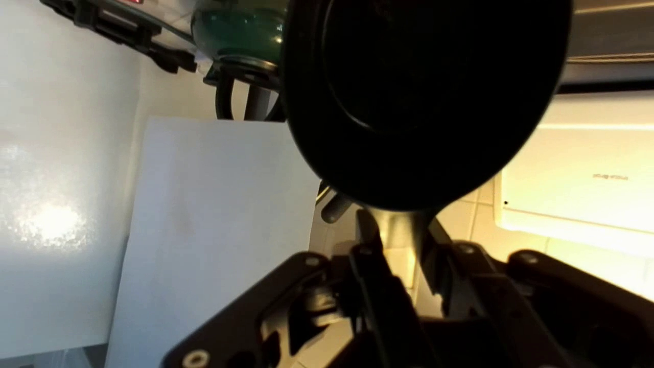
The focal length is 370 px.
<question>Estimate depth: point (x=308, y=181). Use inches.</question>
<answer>17.0</answer>
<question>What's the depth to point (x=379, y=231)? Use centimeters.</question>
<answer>14.1</answer>
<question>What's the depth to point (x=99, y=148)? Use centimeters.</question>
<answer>90.8</answer>
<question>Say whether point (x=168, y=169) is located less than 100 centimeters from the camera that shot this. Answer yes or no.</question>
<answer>Yes</answer>
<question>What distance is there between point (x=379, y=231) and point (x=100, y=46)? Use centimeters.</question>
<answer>96.9</answer>
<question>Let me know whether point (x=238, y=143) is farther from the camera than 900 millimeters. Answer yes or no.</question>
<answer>No</answer>
